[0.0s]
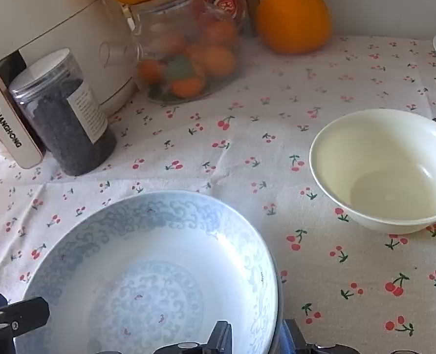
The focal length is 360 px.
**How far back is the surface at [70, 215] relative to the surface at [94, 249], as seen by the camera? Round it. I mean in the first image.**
0.08 meters

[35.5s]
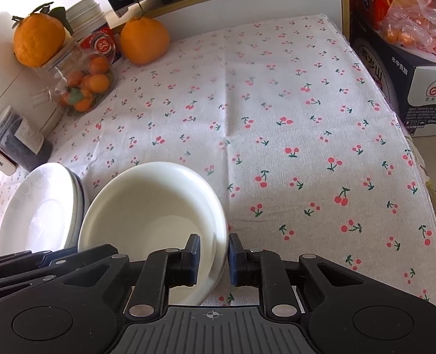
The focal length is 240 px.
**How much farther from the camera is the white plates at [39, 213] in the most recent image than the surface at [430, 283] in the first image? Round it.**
0.06 meters

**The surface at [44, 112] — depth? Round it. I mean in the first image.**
0.33 meters

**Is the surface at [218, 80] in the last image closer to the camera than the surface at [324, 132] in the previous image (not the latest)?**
No

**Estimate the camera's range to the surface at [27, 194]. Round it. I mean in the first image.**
0.38 meters

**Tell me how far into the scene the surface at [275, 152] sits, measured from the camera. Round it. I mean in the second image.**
0.24 meters

